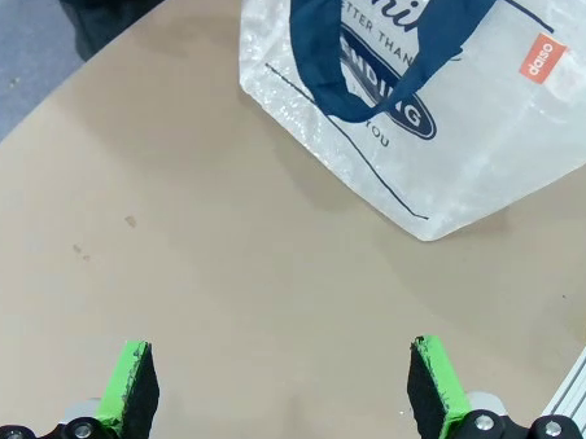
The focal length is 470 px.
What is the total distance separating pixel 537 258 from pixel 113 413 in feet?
1.372

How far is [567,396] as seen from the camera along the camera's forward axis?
51.1 cm

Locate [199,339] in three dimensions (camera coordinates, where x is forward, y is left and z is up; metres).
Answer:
(0.385, 0.080, -0.102)

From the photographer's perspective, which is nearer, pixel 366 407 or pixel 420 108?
pixel 420 108

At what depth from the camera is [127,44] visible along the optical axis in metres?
0.481

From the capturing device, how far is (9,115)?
51.54 inches

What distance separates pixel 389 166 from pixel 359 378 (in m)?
0.179

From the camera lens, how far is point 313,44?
0.321 m

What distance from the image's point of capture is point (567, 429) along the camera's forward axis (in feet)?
0.290

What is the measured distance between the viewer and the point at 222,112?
0.453 meters

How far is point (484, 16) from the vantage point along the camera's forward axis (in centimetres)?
21.1

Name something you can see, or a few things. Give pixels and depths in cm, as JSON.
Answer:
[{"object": "small red tag", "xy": [539, 57], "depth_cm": 21.2}]

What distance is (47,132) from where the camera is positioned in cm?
44.7

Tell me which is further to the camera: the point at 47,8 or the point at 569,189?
the point at 47,8

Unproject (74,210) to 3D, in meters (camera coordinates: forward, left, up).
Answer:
(0.420, 0.210, 0.010)

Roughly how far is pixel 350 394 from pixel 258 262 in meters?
0.139

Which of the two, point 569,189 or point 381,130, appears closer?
point 381,130

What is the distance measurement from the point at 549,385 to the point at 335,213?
262 mm
